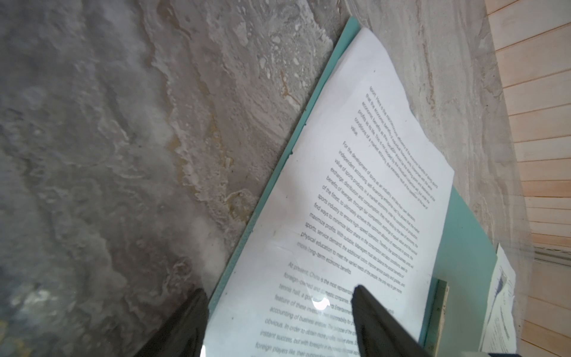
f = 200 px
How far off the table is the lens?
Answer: 10.0cm.
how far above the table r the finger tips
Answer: 2.2cm.
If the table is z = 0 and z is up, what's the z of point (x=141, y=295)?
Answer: 0.0cm.
